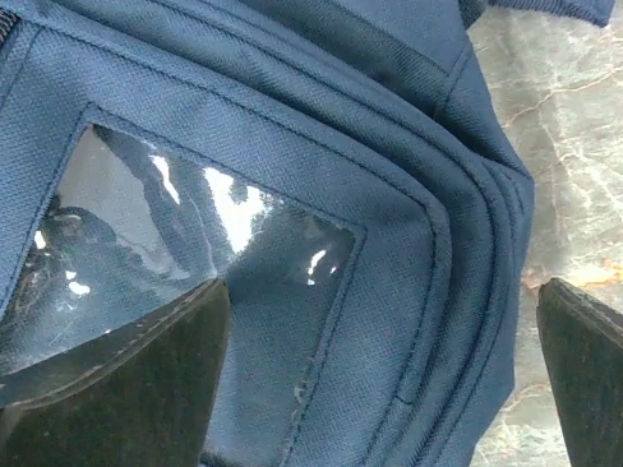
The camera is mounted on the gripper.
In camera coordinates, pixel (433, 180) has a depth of 150 millimetres.
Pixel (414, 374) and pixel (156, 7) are 117 millimetres apart.
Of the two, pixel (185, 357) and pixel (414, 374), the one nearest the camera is pixel (185, 357).
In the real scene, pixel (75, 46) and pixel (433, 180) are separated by 94 millimetres, point to point.
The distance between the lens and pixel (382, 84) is 159 millimetres.
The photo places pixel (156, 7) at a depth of 141 millimetres.
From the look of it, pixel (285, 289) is 153 millimetres from the camera.
